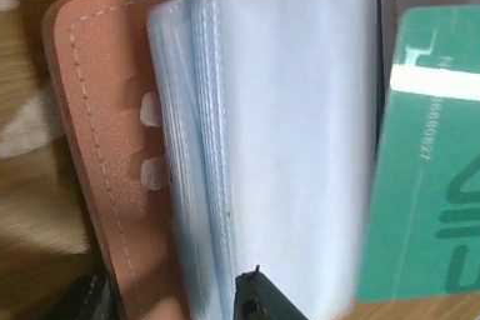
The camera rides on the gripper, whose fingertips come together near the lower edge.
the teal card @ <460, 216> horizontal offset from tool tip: Right by 7.8 centimeters.
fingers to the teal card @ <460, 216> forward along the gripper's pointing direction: 3.7 centimeters.
